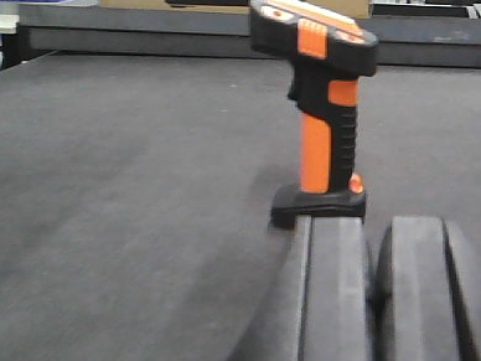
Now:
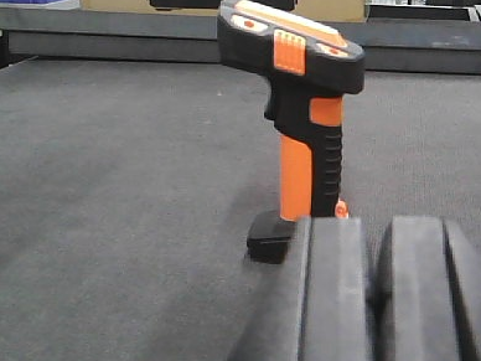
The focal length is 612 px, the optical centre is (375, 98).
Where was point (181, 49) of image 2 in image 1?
[194, 44]
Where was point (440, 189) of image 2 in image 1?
[444, 169]
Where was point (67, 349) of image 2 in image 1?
[118, 298]
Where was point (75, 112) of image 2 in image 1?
[99, 101]
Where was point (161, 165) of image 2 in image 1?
[185, 148]
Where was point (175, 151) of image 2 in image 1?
[196, 136]
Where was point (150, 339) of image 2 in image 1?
[190, 290]
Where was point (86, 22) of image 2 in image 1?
[103, 19]
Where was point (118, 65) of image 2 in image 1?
[134, 59]
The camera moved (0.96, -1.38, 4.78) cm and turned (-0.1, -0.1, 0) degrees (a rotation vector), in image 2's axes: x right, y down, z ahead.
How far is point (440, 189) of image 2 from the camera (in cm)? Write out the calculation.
In image 1: (444, 169)
Lens distortion: small
Corrected for the turn = (444, 169) rotated by (0.1, 0.1, 0) degrees = (445, 168)
Shift in y = 168 - 189 = -21 px
Pixels from centre = 168 - 98 = 70 px
Depth = (focal length * move down - pixels from centre * move ahead) / shift = (612 * (-1.38) - 70 * 4.78) / (-21) = (-844.56 - 334.6) / (-21) = -1179.16 / (-21) = 56.2 cm
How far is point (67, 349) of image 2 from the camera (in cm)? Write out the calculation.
In image 1: (118, 298)
Lens distortion: small
Corrected for the turn = (118, 298) rotated by (0.1, 0.1, 0) degrees = (119, 297)
Shift in x = 119 - 67 = 52 px
Pixels from centre = 119 - 375 = -256 px
Depth = (focal length * move right - pixels from centre * move ahead) / shift = (612 * 0.96 - (-256) * 4.78) / 52 = (587.52 - (-1223.68)) / 52 = 1811.2 / 52 = 34.8 cm
